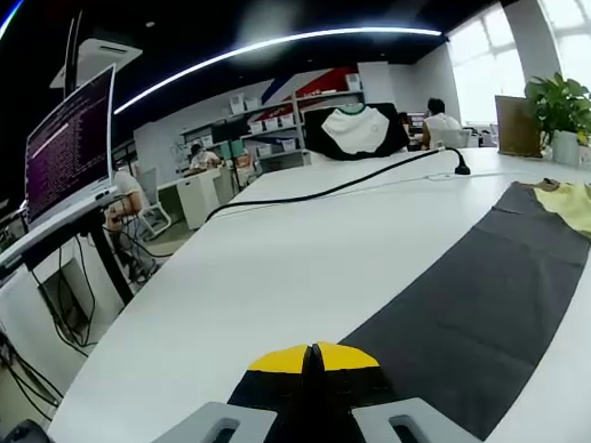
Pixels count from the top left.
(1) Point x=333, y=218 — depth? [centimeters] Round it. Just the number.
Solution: 31
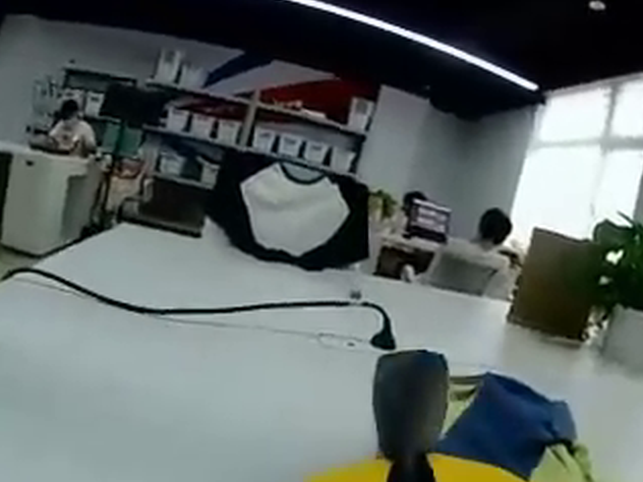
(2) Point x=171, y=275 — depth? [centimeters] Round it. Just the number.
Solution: 70
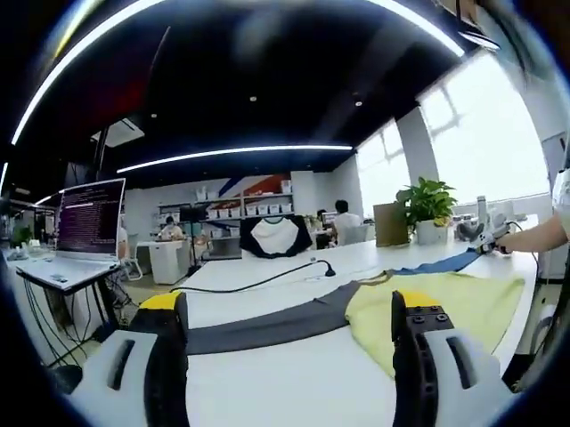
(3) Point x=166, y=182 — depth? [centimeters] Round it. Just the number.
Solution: 507
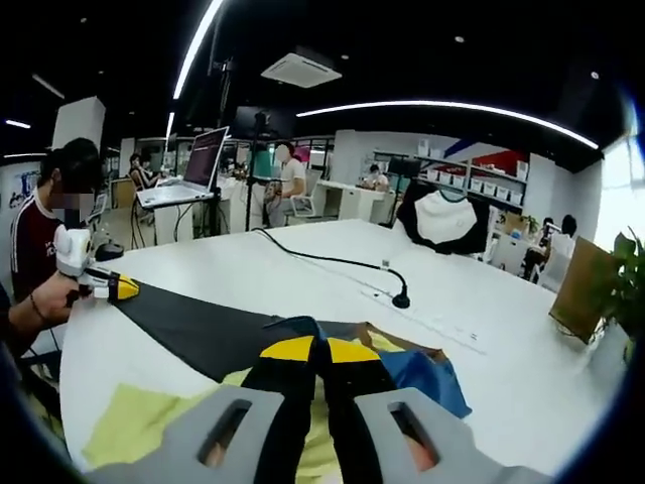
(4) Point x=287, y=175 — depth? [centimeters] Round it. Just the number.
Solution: 229
